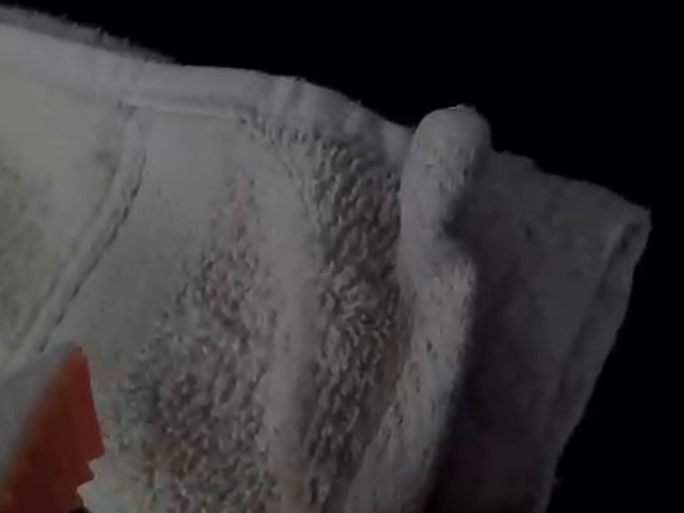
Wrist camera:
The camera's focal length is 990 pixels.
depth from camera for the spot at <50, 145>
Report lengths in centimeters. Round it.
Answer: 19
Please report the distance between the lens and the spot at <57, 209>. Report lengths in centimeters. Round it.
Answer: 19
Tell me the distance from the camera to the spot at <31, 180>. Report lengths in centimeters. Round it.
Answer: 19
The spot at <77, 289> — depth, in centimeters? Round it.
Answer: 18
